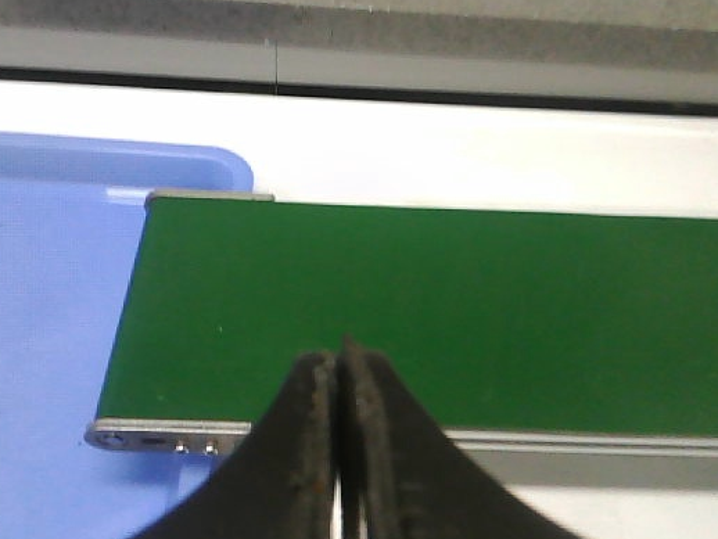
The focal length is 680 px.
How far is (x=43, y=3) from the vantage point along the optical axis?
1.678 ft

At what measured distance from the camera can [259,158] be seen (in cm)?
53.6

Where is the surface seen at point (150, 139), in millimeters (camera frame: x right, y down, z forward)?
(-168, -105, 538)

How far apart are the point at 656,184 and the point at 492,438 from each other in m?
0.310

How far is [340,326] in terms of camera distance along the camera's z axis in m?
0.372

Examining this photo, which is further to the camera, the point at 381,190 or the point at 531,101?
the point at 531,101

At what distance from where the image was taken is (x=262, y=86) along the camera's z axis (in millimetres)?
588

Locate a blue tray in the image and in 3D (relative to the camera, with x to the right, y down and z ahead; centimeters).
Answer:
(3, 356), at (-21.7, 5.3, 41.3)

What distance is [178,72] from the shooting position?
573 mm

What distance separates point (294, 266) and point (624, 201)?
28.7 centimetres

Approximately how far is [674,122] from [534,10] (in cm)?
16.9

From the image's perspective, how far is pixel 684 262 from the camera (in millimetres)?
419

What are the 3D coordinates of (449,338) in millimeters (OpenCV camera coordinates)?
(49, 38, 374)

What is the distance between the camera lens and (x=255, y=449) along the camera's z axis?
86 millimetres

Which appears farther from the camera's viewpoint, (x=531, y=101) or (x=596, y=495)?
(x=531, y=101)

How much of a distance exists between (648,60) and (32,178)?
1.627 ft

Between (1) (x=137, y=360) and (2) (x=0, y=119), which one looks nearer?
(1) (x=137, y=360)

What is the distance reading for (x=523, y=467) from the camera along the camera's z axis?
37.4cm
